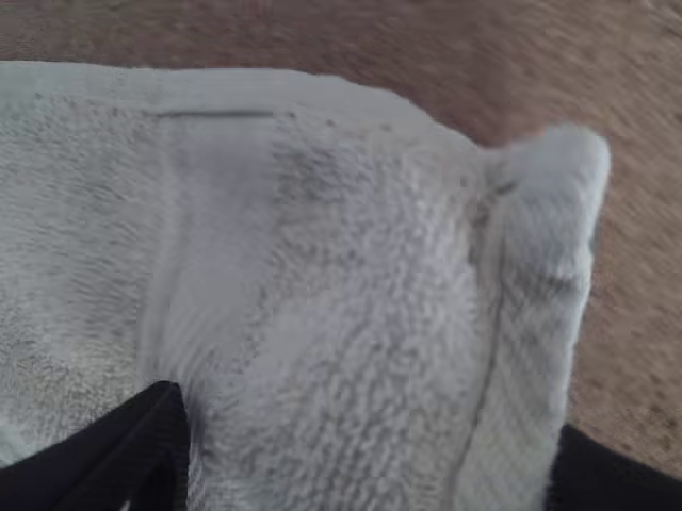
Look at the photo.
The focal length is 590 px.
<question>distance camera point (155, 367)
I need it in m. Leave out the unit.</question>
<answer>0.107</answer>
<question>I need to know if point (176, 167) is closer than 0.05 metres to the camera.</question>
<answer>Nope.</answer>
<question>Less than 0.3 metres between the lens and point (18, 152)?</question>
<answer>Yep.</answer>
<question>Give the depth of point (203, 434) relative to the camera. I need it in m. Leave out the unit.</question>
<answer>0.099</answer>
